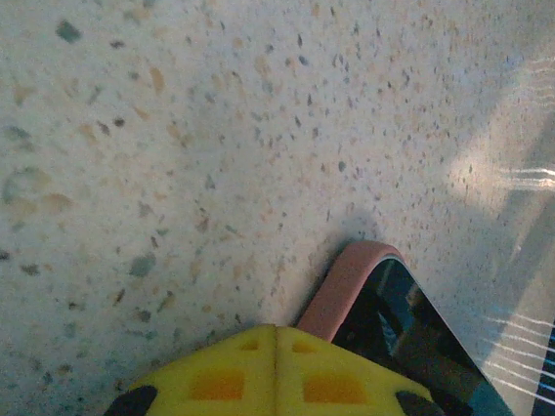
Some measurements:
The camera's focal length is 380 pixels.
is pixel (530, 400) further away than 1200 millimeters from cam
(yes/no)
=> no
How far does pixel (448, 246) lie from the point of view of this shot? In millimetres, please. Answer in a sentence.
=> That's 182 millimeters.
Could you estimate how far pixel (433, 373) is from the camera? In millimetres, please. Answer in a sentence.
=> That's 139 millimeters.
